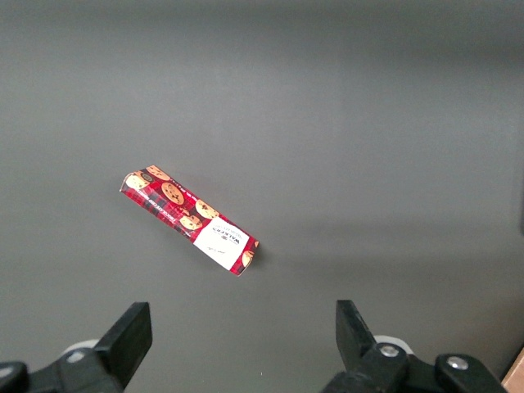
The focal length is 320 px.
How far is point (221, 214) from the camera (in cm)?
54.9
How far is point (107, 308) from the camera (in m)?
0.590
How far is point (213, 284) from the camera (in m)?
0.578
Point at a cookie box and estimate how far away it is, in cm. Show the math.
Position in the image: (150, 186)
Endpoints: (131, 173), (250, 261)
Size in pixels = √((250 - 131)² + (261 - 173)²) = 148 px
True size ≈ 23.5 cm
Depth = focal length · true size / size in pixels = 320 · 23.5 / 148 = 50.8 cm
